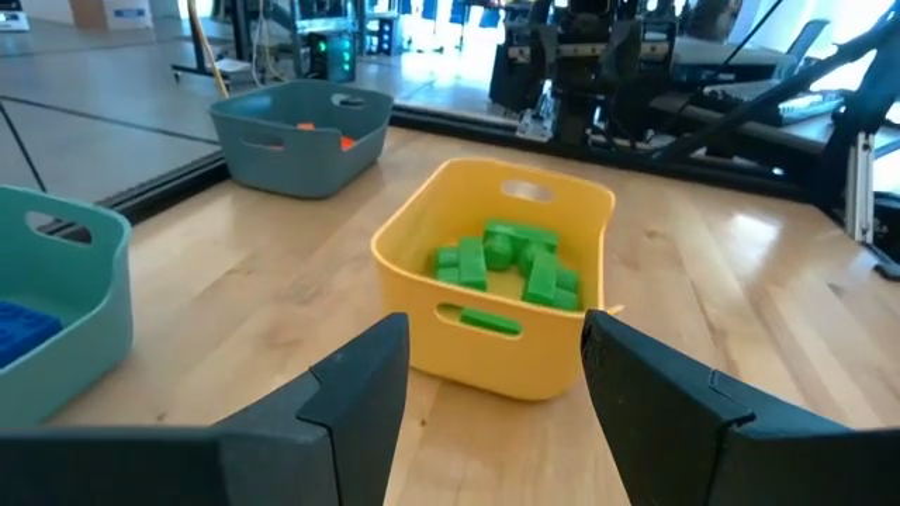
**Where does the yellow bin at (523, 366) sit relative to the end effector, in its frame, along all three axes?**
1.1 in to the right, then 3.5 in down, then 4.8 in forward

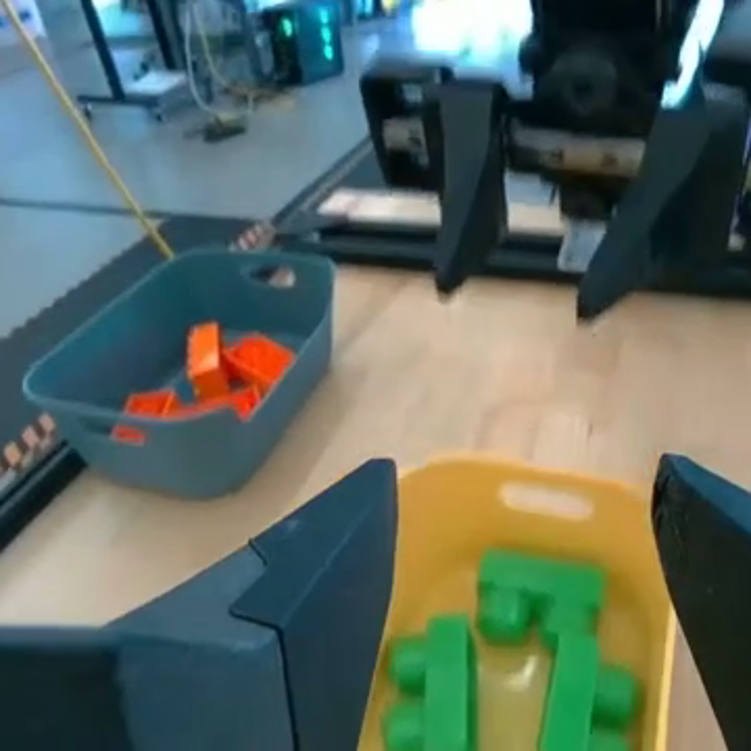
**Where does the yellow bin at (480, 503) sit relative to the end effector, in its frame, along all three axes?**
0.1 in to the left, then 4.9 in down, then 8.4 in forward

